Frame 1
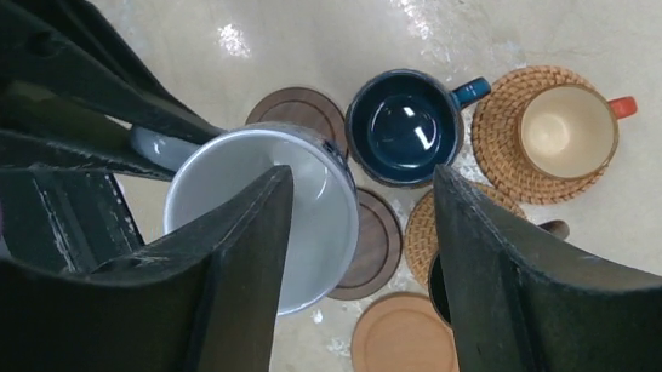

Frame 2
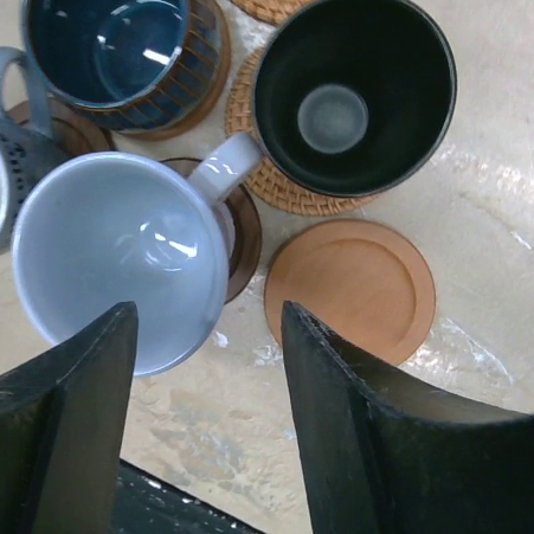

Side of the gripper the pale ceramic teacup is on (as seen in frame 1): right
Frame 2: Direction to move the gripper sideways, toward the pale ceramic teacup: left.
